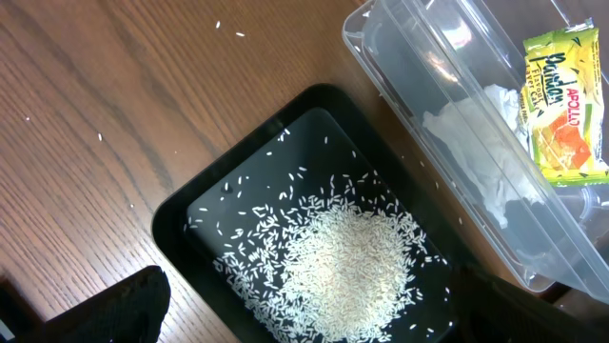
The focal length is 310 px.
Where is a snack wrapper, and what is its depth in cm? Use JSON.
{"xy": [561, 94], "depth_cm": 25.4}
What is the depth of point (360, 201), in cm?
28.7
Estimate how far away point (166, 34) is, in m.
0.272
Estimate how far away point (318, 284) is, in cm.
27.9
